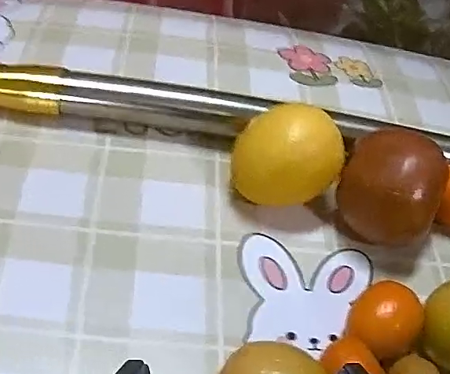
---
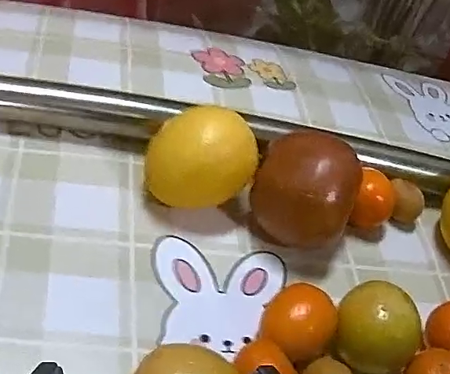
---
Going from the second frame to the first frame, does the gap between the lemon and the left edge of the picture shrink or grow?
grow

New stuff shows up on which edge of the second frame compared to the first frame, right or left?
right

